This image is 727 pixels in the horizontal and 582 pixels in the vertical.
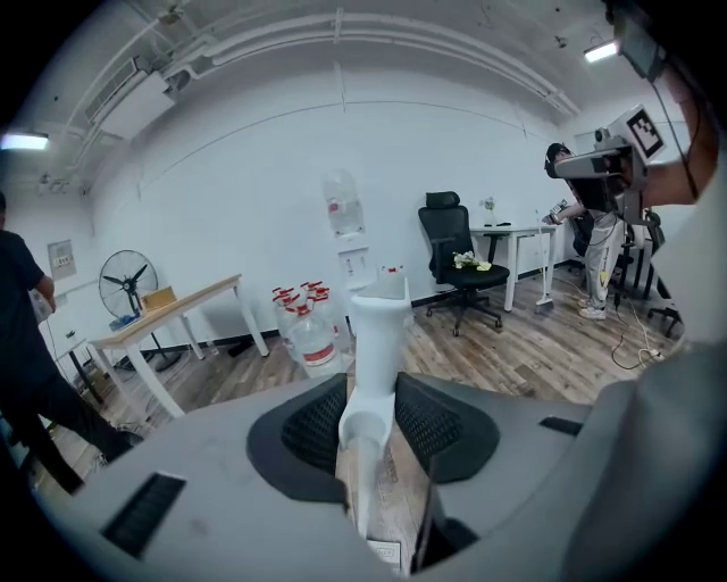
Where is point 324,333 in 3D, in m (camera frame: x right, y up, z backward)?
(-0.247, -0.254, -0.991)

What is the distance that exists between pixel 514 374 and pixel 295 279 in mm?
1776

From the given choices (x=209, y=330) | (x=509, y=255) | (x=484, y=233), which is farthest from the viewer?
(x=209, y=330)

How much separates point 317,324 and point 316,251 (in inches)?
29.73

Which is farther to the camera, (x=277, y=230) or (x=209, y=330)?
(x=209, y=330)

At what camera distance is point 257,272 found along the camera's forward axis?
1.435 m

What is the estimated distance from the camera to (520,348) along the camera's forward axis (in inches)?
35.10

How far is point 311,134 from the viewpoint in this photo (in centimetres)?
115.3

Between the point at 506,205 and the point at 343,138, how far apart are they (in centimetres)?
193.9

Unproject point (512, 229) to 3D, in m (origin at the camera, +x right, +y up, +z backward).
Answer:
(1.166, 0.493, -1.068)

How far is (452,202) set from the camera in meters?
1.405

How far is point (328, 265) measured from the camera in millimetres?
1524

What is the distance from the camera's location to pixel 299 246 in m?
1.432

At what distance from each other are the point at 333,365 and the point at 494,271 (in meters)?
1.344

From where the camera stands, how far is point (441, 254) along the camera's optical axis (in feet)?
3.913

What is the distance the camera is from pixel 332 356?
101.8 cm

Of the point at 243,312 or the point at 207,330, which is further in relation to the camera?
the point at 207,330

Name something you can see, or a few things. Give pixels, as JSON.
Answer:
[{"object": "handle", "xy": [377, 337]}]
